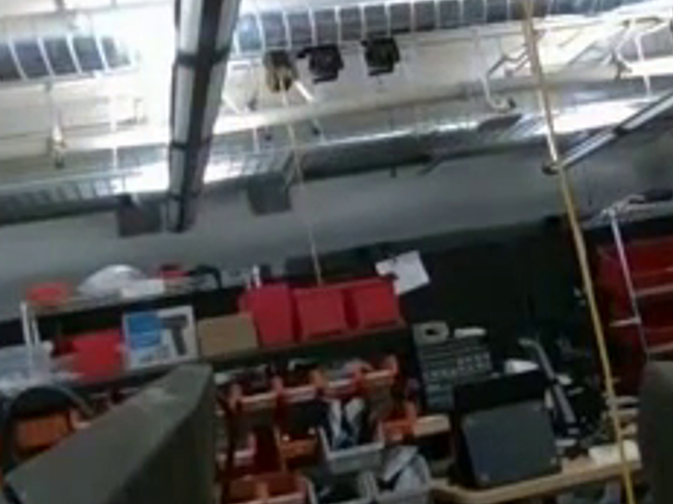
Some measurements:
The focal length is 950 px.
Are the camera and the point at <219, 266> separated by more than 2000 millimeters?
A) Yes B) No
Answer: A
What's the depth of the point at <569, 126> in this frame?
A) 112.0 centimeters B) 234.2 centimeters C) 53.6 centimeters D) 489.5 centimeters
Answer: D
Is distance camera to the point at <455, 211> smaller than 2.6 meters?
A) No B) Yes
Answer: A
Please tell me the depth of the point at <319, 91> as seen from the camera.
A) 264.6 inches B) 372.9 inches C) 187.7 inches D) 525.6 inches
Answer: C
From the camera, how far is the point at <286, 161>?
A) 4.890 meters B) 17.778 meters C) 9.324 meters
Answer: A
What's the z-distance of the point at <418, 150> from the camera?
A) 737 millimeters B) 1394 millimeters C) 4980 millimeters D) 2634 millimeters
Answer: C
